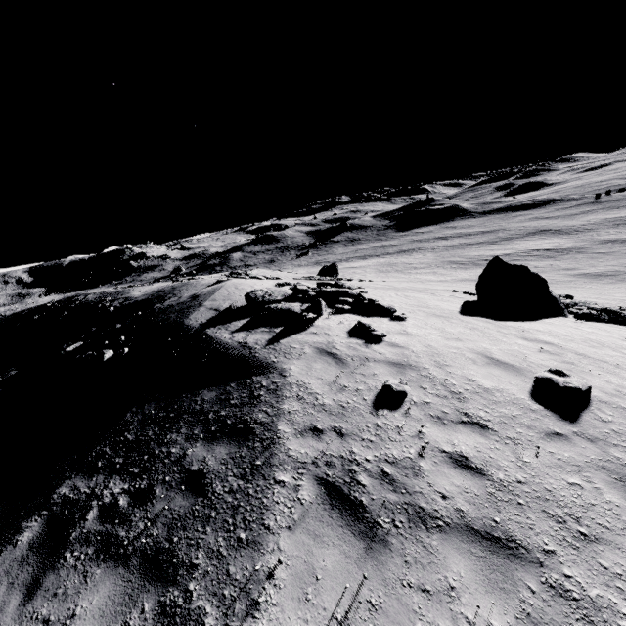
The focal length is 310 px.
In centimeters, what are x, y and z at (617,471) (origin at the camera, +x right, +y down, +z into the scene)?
(458, 239, 471)

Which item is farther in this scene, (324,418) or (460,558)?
(324,418)

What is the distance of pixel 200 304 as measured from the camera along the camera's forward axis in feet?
42.9

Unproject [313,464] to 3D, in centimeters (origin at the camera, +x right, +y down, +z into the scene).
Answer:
(1, 230, 476)

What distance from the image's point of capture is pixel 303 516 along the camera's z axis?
4004 mm

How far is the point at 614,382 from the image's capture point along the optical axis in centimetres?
714

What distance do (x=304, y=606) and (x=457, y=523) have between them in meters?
2.07

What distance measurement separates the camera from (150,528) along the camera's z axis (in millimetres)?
4328

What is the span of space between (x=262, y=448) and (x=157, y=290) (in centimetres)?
2881

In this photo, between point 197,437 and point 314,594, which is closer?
point 314,594

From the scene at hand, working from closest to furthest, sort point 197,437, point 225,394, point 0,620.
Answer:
point 0,620 < point 197,437 < point 225,394

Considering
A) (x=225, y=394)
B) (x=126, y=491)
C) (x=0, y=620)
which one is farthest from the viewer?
(x=225, y=394)

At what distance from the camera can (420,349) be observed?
8422mm

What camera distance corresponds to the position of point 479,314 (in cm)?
1270

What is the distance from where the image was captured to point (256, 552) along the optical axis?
3660mm

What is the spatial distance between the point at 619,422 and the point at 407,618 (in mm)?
5581

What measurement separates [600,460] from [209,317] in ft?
34.4

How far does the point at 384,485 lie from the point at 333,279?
87.5 ft

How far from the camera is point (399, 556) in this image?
3580 mm

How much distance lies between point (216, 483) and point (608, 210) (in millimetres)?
104692

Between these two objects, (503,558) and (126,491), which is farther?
(126,491)

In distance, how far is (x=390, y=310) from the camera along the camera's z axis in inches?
445

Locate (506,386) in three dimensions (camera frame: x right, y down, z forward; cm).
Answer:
(420, 161, 680)
